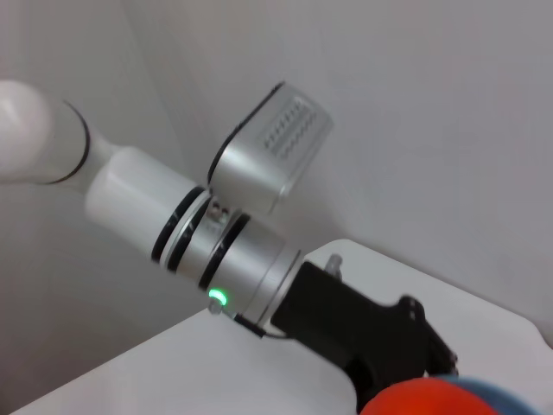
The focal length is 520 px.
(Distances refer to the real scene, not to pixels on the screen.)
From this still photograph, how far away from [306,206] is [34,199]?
576mm

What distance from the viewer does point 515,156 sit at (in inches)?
18.39

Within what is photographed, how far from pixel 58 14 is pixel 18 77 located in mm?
133

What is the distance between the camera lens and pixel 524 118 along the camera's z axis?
0.439 metres

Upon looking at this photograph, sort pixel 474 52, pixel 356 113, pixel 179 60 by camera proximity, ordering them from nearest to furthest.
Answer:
pixel 474 52
pixel 356 113
pixel 179 60

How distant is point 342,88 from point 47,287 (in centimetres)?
86.6

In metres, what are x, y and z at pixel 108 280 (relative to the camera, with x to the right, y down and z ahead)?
(-0.403, 0.167, 1.220)

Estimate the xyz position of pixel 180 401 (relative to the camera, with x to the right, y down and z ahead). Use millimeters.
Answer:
(-115, 218, 595)

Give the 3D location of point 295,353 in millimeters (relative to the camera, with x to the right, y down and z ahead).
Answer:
(16, 166, 602)

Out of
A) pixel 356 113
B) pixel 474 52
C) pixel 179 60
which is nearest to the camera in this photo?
pixel 474 52

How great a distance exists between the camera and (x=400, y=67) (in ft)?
1.747

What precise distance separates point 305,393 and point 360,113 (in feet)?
1.058

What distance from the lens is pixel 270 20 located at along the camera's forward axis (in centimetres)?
68.0

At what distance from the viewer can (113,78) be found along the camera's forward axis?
40.70 inches

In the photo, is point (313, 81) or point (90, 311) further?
point (90, 311)

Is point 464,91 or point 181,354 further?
point 181,354

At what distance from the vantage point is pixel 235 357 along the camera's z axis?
0.635 metres

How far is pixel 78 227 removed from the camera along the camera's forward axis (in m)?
1.131

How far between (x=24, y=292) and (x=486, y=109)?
1.050 meters

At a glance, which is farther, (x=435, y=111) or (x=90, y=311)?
(x=90, y=311)

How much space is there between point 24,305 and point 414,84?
101.2 centimetres

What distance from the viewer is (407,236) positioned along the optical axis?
26.41 inches

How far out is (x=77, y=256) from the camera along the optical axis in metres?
1.162
